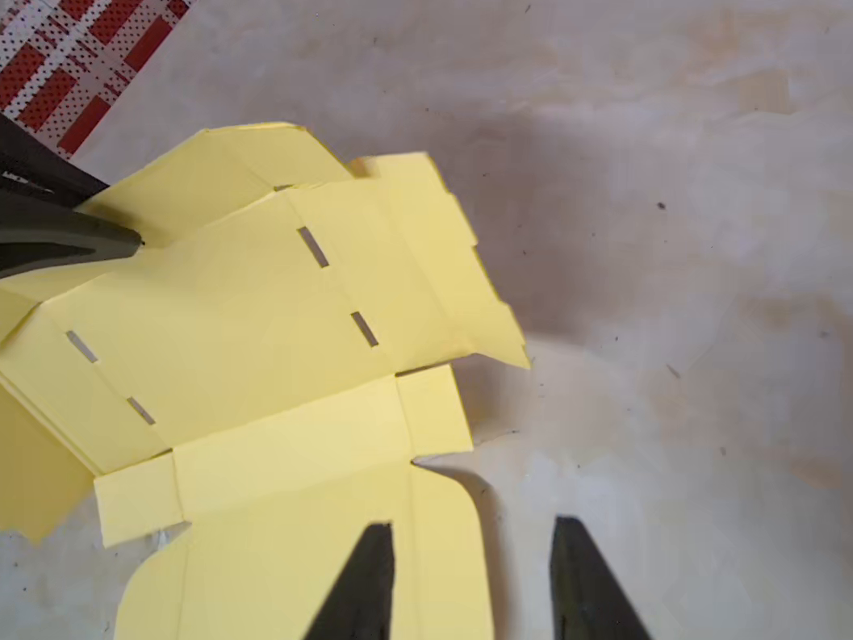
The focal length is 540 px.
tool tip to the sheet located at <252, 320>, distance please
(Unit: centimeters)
About 18.9 cm
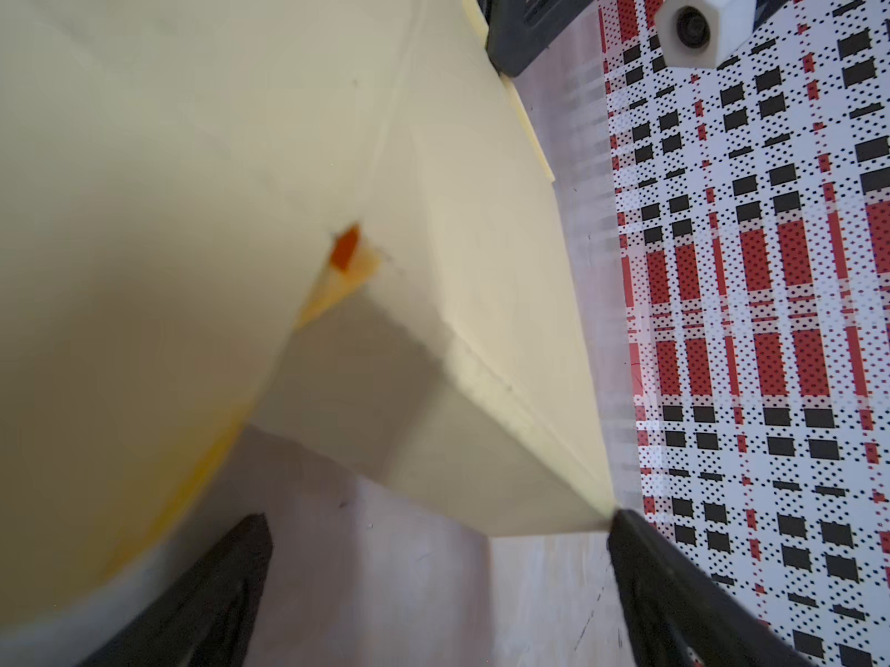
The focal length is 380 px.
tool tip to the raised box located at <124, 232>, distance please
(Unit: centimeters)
About 8.7 cm
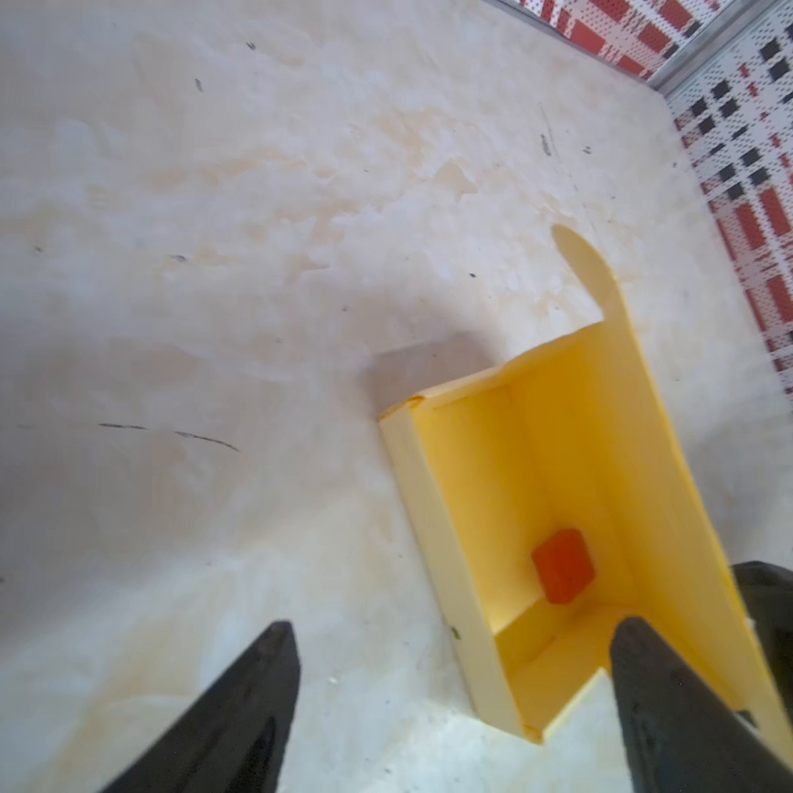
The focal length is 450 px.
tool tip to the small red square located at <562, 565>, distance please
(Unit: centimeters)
About 18.8 cm
